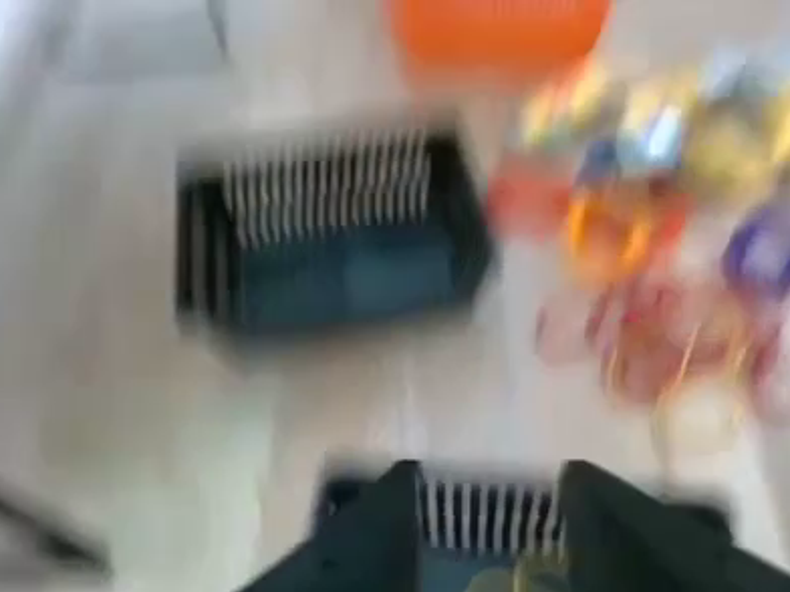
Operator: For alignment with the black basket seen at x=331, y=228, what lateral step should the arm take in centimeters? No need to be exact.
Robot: Left by 7 centimeters.
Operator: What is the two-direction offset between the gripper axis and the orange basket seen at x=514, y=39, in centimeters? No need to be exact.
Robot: Right by 5 centimeters; up by 11 centimeters.
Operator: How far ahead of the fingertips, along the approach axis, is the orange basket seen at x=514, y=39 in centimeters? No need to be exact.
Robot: Approximately 38 centimeters.
